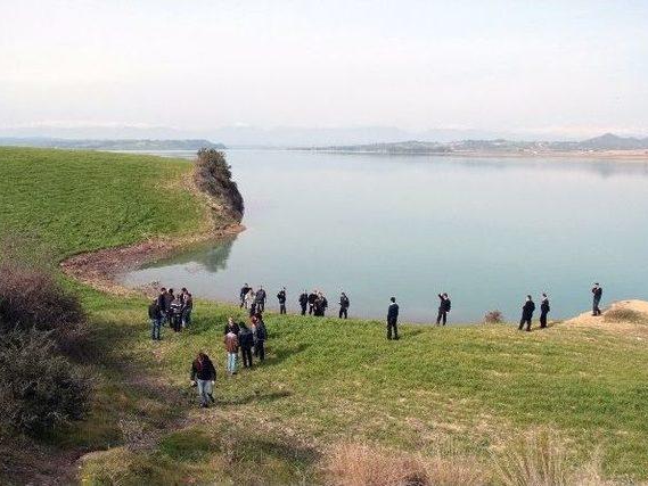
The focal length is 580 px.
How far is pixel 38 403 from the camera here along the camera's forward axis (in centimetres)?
1168

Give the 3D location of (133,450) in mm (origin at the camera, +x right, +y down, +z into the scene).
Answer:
(-3694, 4025, 11199)

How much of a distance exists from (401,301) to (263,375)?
15282mm

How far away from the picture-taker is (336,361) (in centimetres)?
1956

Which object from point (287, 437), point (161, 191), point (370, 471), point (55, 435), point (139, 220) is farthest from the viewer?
point (161, 191)

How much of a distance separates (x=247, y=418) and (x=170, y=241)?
111 ft

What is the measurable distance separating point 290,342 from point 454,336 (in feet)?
19.8

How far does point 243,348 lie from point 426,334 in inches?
273

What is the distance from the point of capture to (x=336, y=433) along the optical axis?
14.6 meters

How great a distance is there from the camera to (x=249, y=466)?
10978mm

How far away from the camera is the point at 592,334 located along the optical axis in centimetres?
2193

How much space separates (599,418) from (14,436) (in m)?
13.9

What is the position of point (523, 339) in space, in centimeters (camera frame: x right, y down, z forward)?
(723, 351, 2091)

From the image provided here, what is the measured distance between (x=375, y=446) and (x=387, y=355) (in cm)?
680

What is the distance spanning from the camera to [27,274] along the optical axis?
65.1ft

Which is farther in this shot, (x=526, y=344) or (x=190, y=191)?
(x=190, y=191)

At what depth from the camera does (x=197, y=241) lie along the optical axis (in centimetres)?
4895

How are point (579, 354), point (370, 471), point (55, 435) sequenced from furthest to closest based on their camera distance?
point (579, 354) → point (55, 435) → point (370, 471)

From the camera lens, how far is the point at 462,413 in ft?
52.1

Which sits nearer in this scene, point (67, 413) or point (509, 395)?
point (67, 413)

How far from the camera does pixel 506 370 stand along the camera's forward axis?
1837 cm

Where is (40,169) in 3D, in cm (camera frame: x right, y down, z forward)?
(-3056, -797, 6215)

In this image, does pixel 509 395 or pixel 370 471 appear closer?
pixel 370 471
